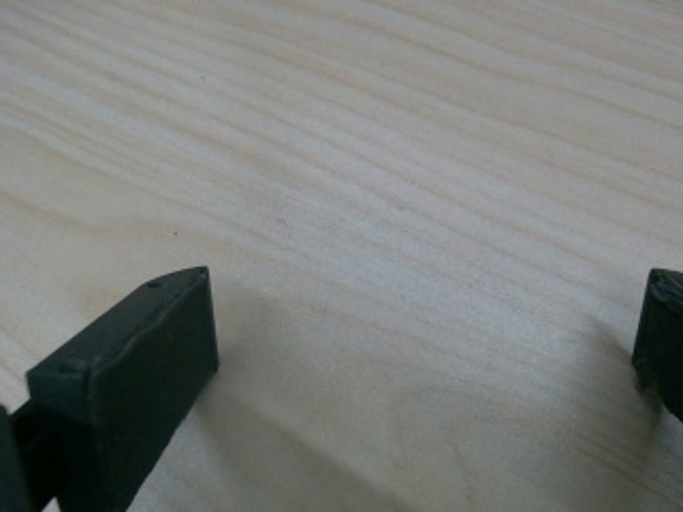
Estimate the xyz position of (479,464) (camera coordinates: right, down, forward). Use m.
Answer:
(0.028, 0.043, 0.092)

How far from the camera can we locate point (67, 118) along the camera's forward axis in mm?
146

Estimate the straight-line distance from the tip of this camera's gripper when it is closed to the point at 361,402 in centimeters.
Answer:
2.9

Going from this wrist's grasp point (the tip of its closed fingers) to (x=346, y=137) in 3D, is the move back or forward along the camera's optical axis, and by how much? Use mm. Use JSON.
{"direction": "forward", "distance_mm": 23}

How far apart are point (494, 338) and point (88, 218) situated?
0.108 metres

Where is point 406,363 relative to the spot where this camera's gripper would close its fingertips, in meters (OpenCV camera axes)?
(-0.004, 0.016, -0.008)

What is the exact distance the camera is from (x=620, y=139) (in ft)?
0.412

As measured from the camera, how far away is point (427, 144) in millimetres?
131

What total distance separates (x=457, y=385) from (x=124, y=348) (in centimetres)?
6.7

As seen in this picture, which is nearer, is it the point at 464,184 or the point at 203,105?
the point at 464,184

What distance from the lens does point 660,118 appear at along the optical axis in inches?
5.02

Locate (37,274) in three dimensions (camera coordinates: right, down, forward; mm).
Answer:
(-75, 5, 121)

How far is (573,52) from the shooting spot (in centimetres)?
14.3

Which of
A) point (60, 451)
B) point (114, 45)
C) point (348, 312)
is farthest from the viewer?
point (114, 45)

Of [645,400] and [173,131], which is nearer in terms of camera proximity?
[645,400]

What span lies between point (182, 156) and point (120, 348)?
8.5 centimetres

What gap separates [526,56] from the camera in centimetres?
14.3

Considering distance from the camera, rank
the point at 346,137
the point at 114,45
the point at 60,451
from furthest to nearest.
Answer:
the point at 114,45, the point at 346,137, the point at 60,451

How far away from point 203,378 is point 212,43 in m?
0.115

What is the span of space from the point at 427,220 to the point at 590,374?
0.173ft

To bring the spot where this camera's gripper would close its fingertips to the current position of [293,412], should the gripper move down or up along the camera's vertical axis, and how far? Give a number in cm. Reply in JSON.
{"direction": "down", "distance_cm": 2.5}

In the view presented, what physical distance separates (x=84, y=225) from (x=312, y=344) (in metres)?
0.070

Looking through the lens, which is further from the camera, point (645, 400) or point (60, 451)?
point (645, 400)

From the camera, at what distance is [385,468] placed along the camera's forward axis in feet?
0.308

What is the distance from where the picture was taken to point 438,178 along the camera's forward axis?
4.92 inches

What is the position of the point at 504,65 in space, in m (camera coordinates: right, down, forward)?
(0.052, -0.061, 0.143)

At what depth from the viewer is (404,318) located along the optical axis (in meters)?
0.108
